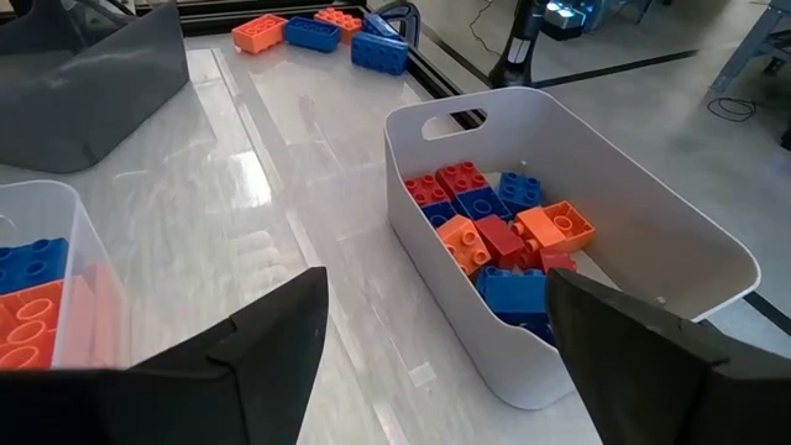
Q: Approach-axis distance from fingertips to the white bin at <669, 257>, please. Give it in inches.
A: 4.9 inches
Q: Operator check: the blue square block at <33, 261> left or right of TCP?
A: Left
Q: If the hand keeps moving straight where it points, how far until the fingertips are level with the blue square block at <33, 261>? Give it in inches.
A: 3.5 inches
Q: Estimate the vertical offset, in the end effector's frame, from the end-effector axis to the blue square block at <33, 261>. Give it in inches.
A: 1.4 inches down
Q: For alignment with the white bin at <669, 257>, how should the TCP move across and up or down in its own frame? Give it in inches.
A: 6.2 inches to the right, then 2.0 inches down
